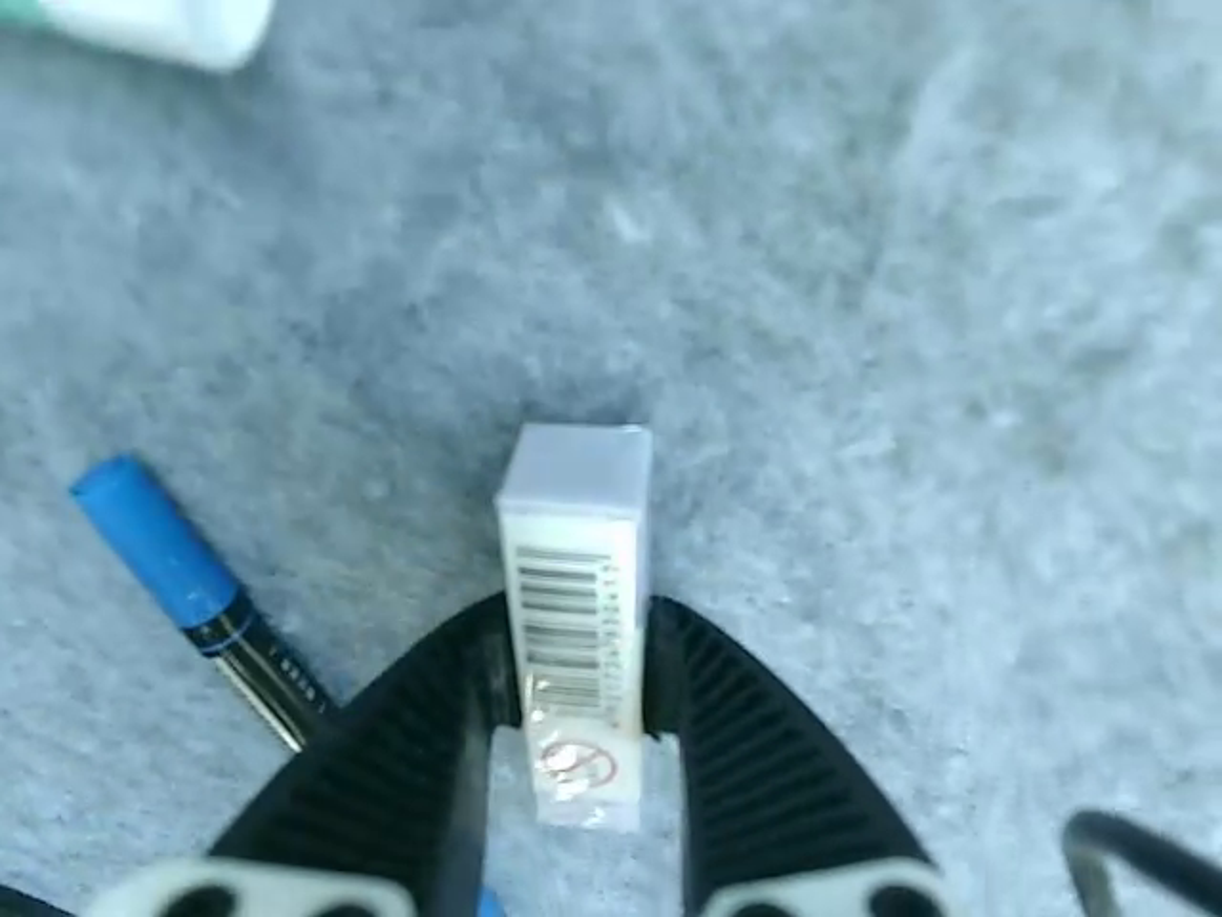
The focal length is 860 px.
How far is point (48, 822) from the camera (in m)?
0.19
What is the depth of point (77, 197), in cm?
9.7
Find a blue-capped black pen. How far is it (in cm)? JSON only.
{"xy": [191, 591], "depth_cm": 12.2}
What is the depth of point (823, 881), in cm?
7.7
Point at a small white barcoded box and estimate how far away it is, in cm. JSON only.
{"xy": [573, 574], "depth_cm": 9.9}
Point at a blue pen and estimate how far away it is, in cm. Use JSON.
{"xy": [161, 554], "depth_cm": 11.9}
